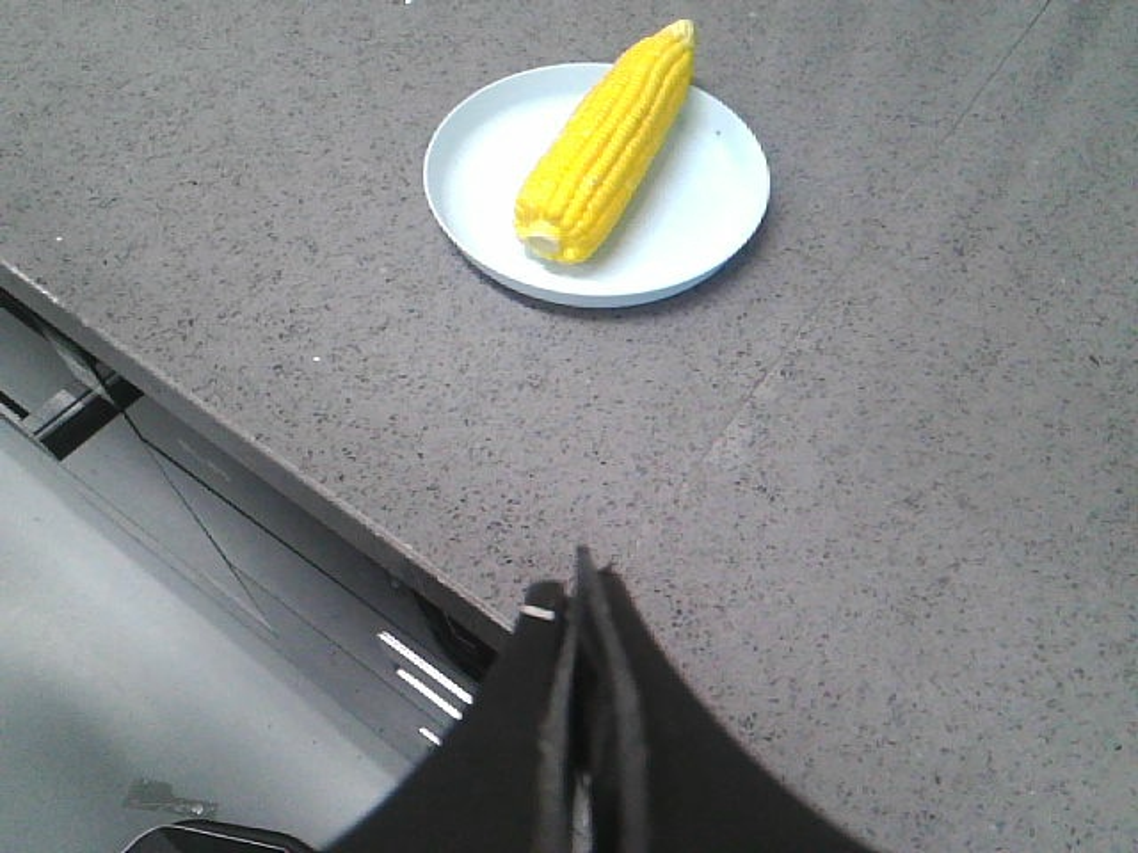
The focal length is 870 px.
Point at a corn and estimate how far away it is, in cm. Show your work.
Position in the image: (605, 141)
Endpoints: (575, 111), (651, 166)
Span in the image = √((651 - 575)² + (166 - 111)²) = 94 px
True span ≈ 4.8 cm
Distance from the camera = focal length × true span / span in the image = 870 × 4.8 / 94 = 44.4 cm
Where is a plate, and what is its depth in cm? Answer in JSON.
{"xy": [482, 169], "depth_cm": 49.0}
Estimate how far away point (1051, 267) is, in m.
0.465
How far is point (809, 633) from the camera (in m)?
0.346
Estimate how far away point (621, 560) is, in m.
0.362
